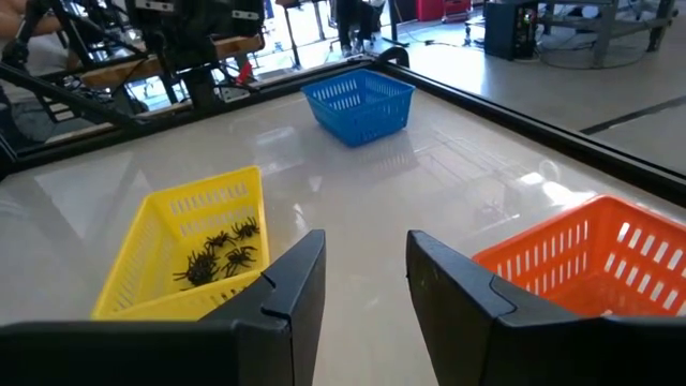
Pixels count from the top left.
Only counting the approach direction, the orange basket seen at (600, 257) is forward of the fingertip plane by 10.7 cm.
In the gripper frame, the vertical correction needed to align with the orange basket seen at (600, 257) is 6.9 cm down.
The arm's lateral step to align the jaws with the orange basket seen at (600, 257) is 16.5 cm to the right.
